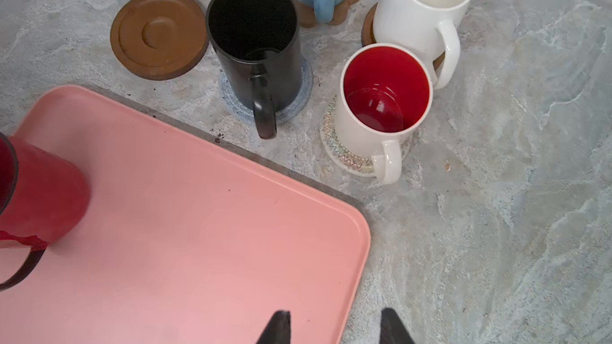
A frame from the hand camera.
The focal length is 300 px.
### Give the distance from the end effector fingertips to the grey-blue coaster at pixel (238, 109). Give it in centimetres.
28.6 centimeters

